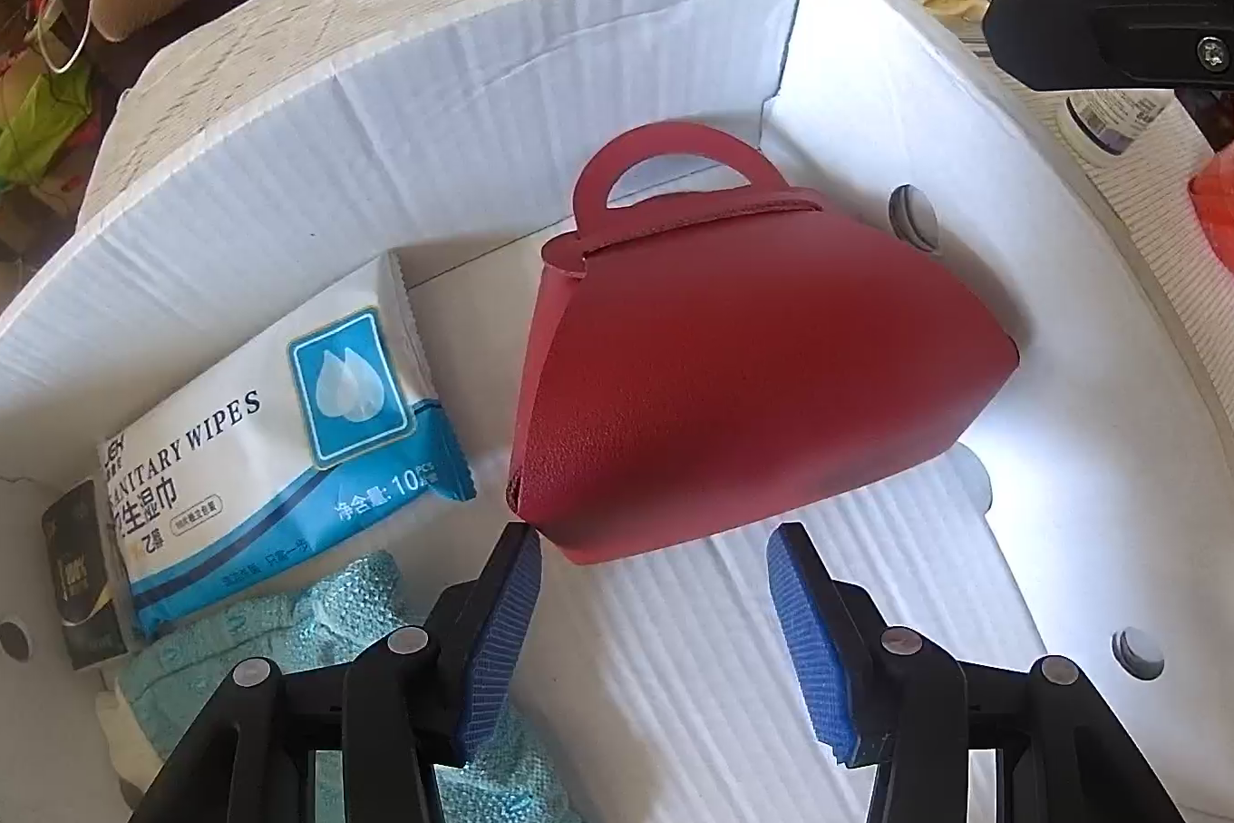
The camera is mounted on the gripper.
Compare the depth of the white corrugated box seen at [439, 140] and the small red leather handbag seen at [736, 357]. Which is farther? The white corrugated box, it's more distant.
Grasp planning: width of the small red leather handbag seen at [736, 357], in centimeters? roughly 9.8 centimeters
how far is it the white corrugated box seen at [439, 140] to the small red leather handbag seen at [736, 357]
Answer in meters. Somewhere around 0.104 meters.
